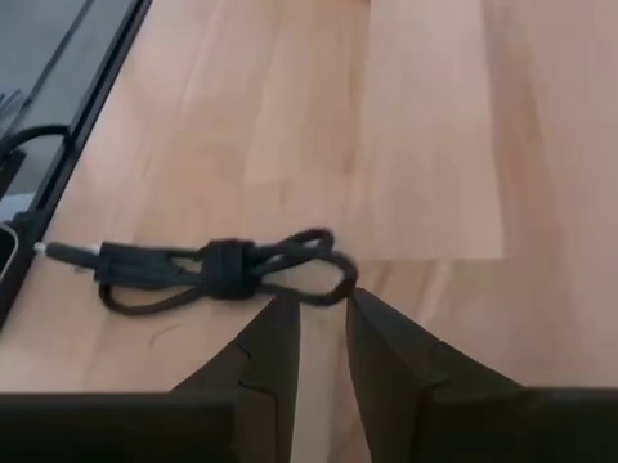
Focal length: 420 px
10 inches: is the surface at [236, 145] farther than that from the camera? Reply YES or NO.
NO
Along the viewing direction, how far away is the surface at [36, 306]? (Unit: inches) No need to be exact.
Estimated at 7 inches.
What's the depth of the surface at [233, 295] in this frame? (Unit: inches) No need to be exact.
Depth: 5 inches.
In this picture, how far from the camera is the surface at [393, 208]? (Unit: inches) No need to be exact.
That's 6 inches.
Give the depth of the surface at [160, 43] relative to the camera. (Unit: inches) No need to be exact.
I'd say 10 inches.
